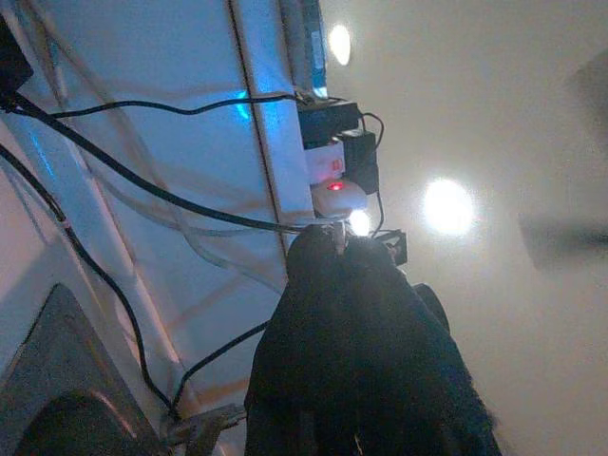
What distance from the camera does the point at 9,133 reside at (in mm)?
302

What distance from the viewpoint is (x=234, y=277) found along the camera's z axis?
1.510ft

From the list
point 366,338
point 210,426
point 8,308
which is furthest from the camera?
point 210,426

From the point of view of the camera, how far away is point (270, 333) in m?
0.069

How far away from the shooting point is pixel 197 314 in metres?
0.477

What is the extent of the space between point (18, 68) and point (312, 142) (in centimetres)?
26.9

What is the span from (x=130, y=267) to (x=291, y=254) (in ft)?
1.228

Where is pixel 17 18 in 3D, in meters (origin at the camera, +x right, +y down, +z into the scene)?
(-0.213, -0.157, 0.282)

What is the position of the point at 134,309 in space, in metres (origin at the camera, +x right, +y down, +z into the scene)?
(-0.195, 0.087, 0.433)

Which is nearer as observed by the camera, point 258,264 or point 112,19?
point 112,19

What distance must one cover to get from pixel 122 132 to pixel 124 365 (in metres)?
0.244

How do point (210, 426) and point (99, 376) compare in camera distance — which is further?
point (210, 426)

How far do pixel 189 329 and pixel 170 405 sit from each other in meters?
0.094

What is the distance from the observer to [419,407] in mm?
56

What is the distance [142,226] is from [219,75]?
17.4cm

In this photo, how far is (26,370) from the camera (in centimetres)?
25.2

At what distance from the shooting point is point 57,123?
27.5cm

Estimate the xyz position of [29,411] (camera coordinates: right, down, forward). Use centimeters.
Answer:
(-17.9, 11.6, 24.9)

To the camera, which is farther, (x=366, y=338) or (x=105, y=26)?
(x=105, y=26)

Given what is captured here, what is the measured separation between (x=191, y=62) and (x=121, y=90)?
0.064 m

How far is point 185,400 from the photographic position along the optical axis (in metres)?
0.510

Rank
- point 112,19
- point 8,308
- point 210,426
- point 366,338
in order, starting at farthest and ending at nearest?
point 210,426 > point 112,19 > point 8,308 > point 366,338

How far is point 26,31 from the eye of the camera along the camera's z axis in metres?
0.287
